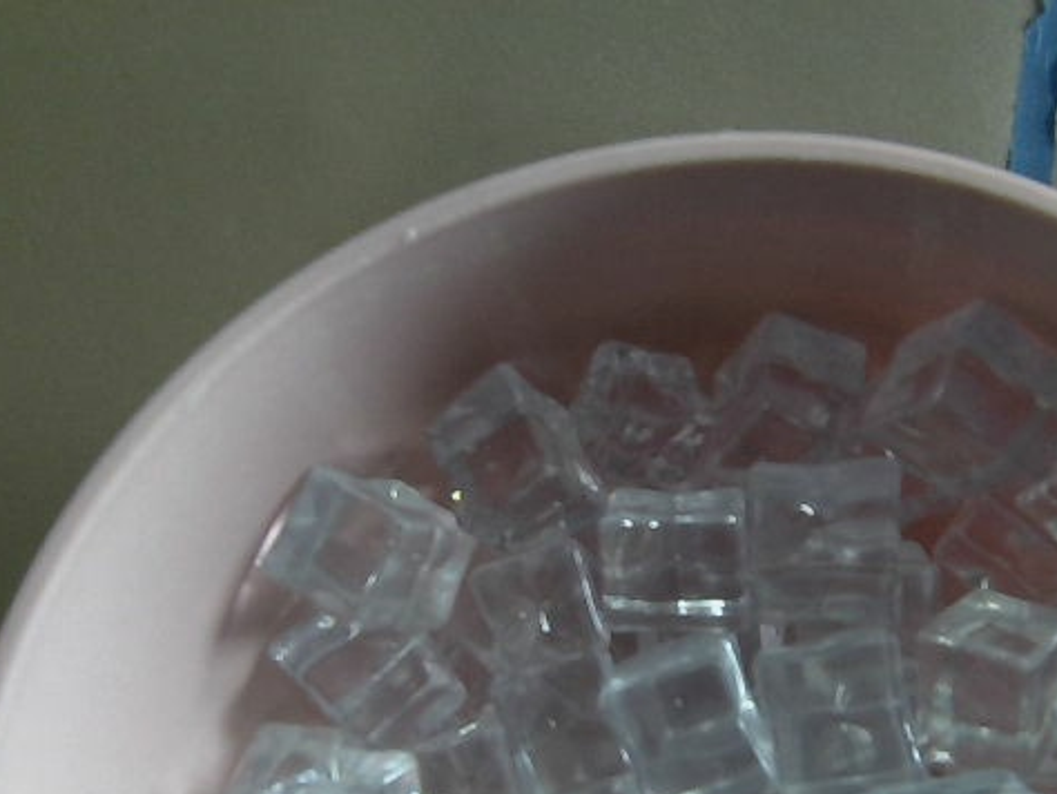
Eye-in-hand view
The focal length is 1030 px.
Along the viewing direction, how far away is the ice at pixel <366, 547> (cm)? About 16.5 cm
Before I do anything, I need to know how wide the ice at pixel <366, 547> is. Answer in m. About 0.029 m
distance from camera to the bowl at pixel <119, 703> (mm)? About 144 mm
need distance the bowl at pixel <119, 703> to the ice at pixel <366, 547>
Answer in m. About 0.042 m
